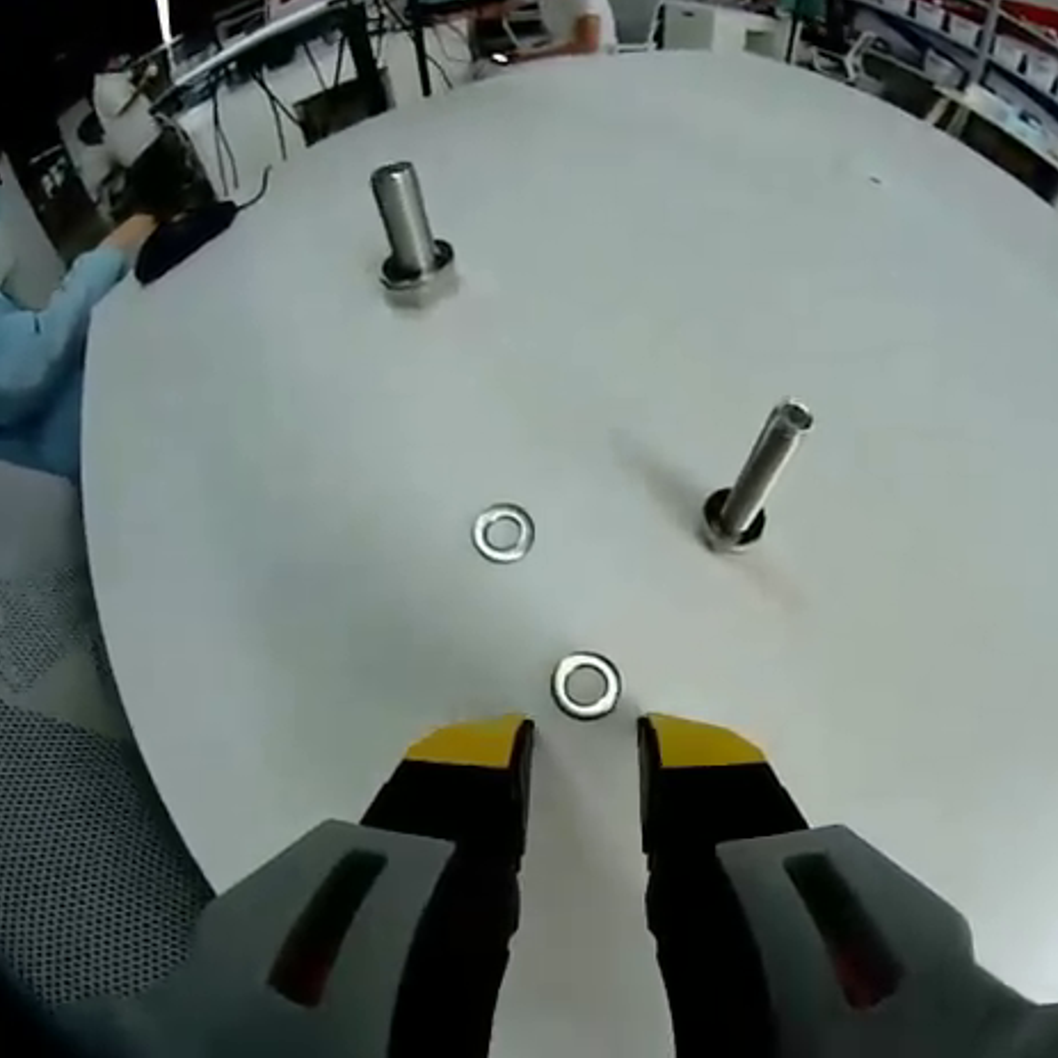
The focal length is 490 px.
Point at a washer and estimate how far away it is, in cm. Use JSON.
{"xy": [586, 686], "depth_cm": 12.8}
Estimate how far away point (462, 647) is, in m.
0.134
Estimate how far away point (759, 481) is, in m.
0.114
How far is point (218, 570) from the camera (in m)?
0.147
